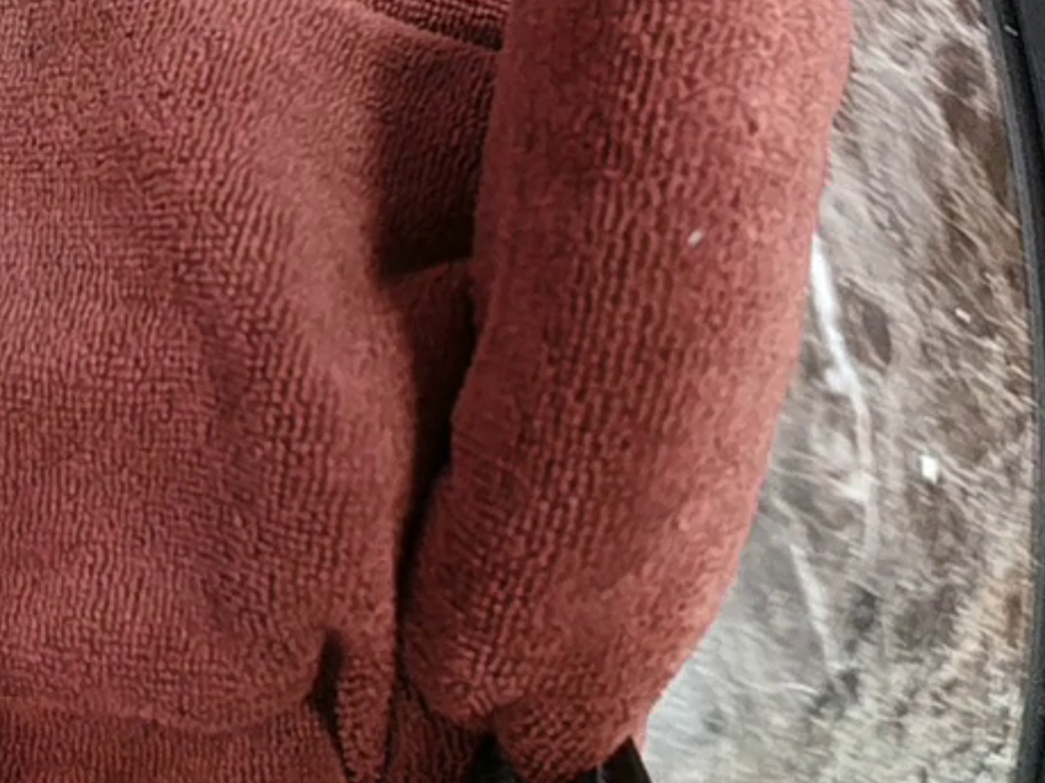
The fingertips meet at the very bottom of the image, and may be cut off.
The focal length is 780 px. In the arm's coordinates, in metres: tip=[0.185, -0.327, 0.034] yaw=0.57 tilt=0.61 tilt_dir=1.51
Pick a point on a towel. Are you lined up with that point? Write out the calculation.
Towel: at (317, 310)
Where the gripper would land if lowered straight down: (501, 690)
Offset right in the image ≈ -0.028 m
Offset up in the image ≈ 0.057 m
Image right, in the arm's axes = (cos(yaw), sin(yaw)) = (cos(0.57), sin(0.57)) = (0.842, 0.540)
Image up, in the arm's axes = (-sin(yaw), cos(yaw)) = (-0.540, 0.842)
Move = offset right · image right + offset up · image up = -0.028 · (0.842, 0.540) + 0.057 · (-0.540, 0.842) = (-0.054, 0.033) m
New position = tip + move = (0.185, -0.327) + (-0.054, 0.033) = (0.131, -0.294) m
Length of the move = √((-0.054)² + 0.033²) = 0.063 m
Lined up (within 0.02 m)? 0.063 ≥ 0.02, so no
